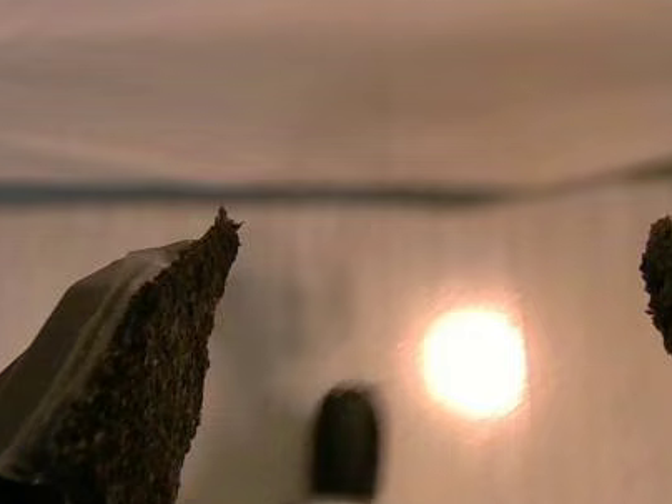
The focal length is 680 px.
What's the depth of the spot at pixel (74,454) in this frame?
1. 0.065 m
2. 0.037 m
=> 1
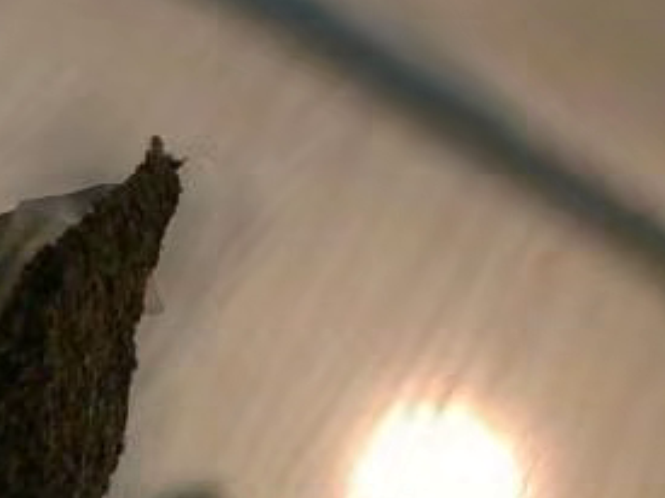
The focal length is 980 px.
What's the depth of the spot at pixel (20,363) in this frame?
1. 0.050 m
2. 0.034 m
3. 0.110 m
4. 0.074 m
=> 4
